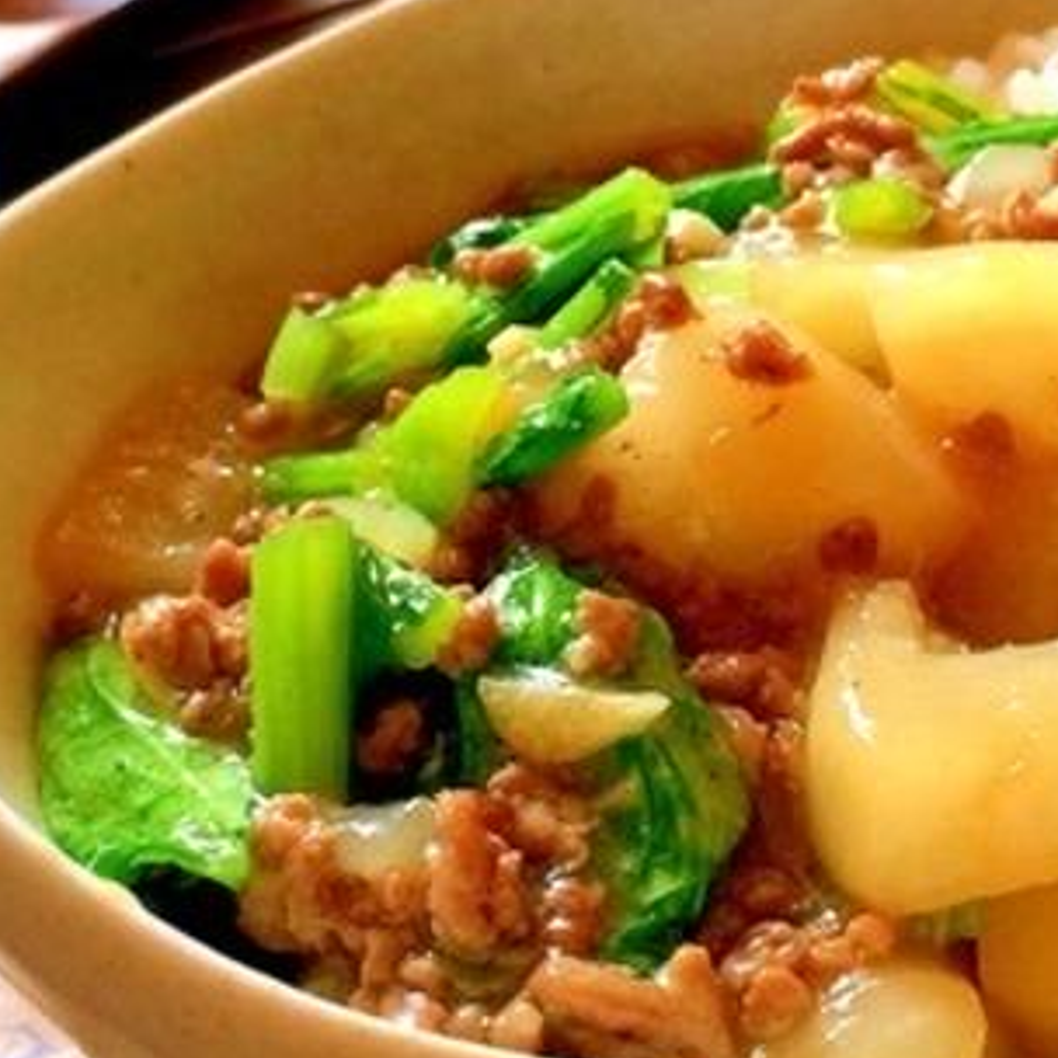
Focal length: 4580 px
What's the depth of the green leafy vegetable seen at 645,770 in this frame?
About 38.0 cm.
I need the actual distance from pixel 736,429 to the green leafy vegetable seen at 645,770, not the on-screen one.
About 3.3 cm.
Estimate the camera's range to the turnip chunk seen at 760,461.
About 39.5 cm.
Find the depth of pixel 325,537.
About 39.3 cm.
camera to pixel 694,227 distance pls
About 43.0 cm.
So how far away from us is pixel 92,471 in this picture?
About 42.9 cm.
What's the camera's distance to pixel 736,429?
About 39.5 cm.
